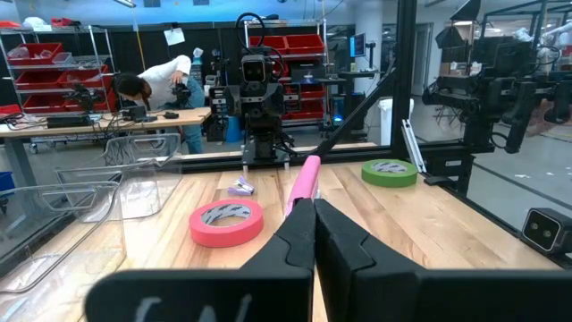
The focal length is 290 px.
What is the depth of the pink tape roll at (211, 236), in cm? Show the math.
Physical size ~ 11.4 cm
Opposite edges: (190, 225), (263, 220)
Size in pixels = sqrt((263 - 190)**2 + (225 - 220)**2) = 73 px
Depth = focal length * physical size / size in pixels = 290 * 11.4 / 73 = 45.3 cm
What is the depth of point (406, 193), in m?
0.58
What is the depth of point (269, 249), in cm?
6.8
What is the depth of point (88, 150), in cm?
354.5
